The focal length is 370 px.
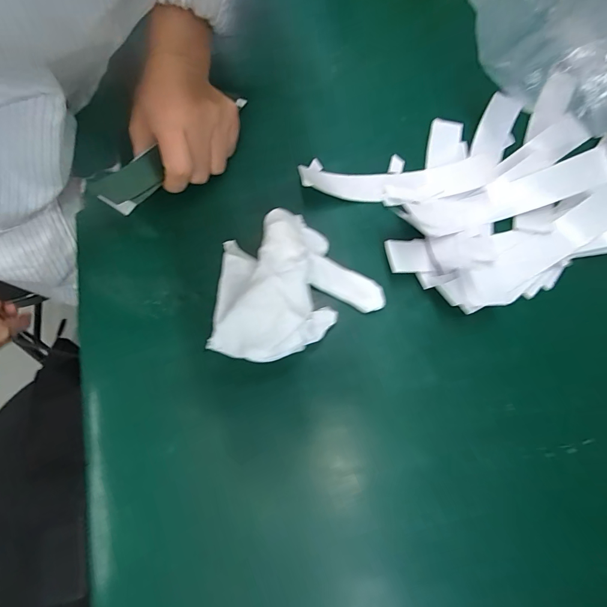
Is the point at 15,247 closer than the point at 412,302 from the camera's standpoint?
No

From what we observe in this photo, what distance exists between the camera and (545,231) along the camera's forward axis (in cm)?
26.8

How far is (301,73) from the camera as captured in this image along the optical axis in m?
0.336

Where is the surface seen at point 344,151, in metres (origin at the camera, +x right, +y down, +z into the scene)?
(0.034, -0.127, 0.308)

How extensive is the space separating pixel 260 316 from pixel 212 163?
0.130 m

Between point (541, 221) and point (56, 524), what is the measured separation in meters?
0.558

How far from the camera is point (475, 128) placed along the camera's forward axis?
0.295 m

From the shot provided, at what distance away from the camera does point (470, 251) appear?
0.871 feet

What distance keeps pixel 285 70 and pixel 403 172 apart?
15.2 centimetres

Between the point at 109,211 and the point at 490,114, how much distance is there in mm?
304

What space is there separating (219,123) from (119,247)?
118 mm

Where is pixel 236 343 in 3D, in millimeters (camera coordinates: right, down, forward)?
(-42, 25, 229)

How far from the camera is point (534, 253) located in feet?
0.881

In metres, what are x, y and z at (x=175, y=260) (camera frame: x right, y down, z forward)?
(-0.095, -0.032, 0.270)

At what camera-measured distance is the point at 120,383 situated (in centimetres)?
24.4

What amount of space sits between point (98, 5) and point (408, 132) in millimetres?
230

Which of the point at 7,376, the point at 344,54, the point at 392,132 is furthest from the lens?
the point at 7,376

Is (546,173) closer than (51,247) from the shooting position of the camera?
Yes

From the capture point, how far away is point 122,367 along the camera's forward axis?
0.246m

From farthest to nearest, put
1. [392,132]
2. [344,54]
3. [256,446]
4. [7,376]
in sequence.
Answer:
[7,376] → [344,54] → [392,132] → [256,446]

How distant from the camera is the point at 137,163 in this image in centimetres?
26.1

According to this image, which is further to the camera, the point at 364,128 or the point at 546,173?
the point at 364,128

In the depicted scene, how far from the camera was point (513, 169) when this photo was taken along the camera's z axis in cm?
27.3
